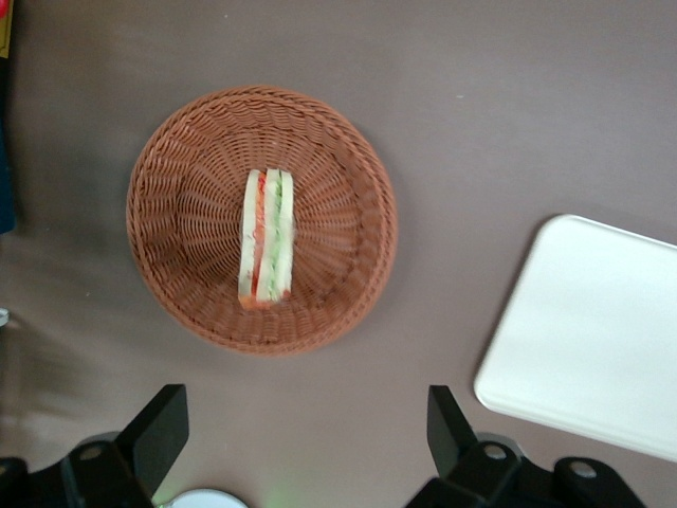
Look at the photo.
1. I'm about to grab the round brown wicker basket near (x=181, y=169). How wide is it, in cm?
29.6
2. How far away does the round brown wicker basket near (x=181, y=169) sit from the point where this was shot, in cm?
46.9
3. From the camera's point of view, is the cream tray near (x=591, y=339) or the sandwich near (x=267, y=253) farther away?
cream tray
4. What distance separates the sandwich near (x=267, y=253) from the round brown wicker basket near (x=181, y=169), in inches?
6.4
